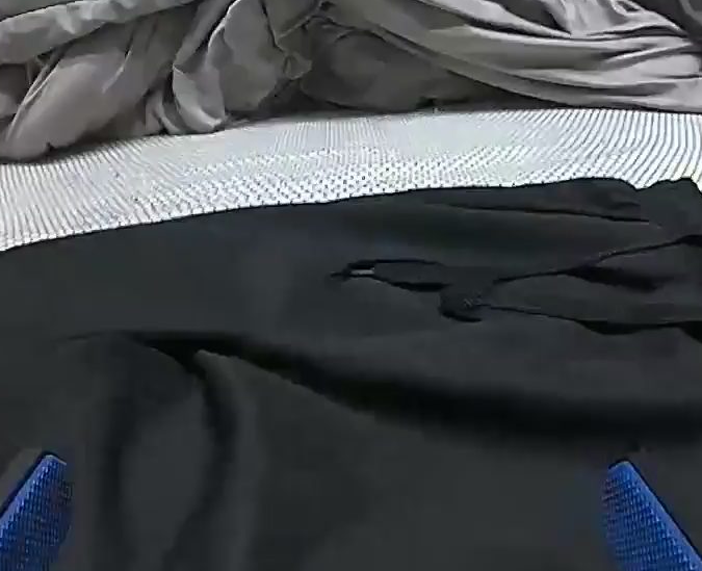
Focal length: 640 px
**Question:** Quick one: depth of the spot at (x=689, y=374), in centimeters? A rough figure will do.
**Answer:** 20 centimeters

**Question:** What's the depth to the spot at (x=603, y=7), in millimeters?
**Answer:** 734 millimeters

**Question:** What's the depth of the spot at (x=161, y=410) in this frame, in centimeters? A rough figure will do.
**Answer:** 22 centimeters

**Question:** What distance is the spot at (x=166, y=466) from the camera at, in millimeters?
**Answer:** 199 millimeters

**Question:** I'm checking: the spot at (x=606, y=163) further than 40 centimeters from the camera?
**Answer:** Yes

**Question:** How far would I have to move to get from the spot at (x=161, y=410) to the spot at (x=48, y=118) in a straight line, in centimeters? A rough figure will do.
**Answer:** 67 centimeters

